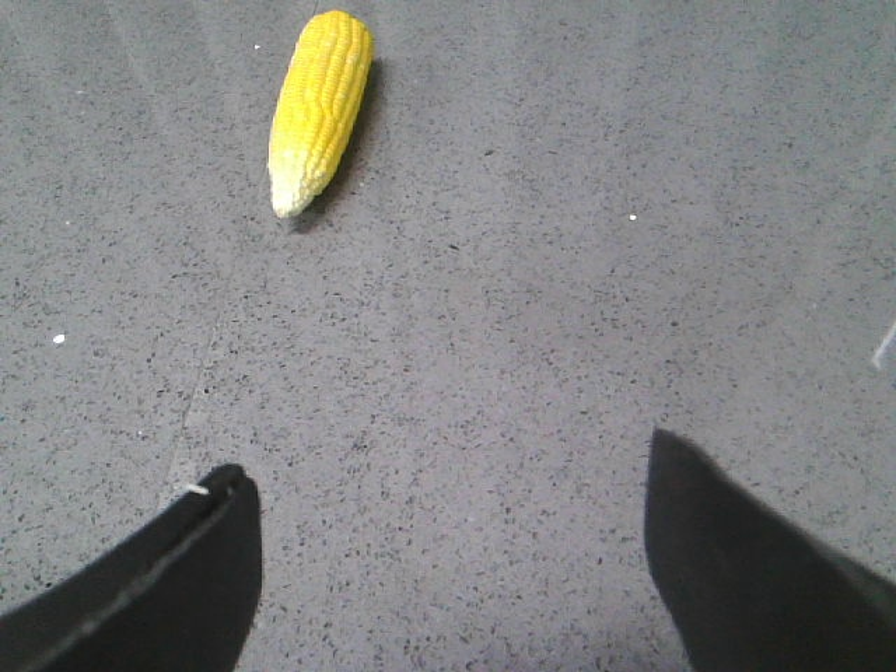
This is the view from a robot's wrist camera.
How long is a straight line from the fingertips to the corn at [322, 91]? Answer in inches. 14.1
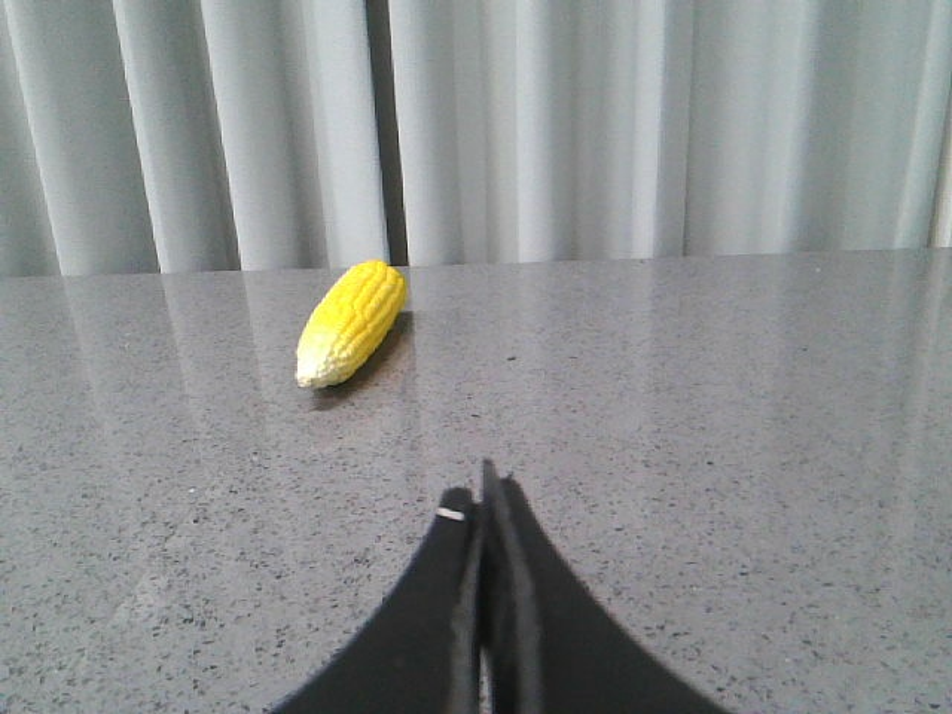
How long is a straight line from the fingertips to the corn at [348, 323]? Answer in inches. 13.8
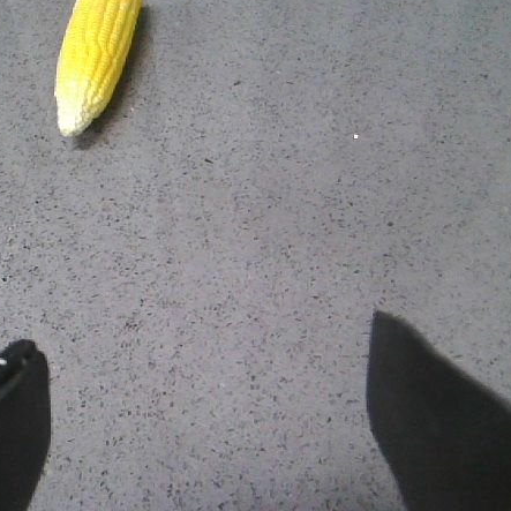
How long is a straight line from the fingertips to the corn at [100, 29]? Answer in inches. 14.3
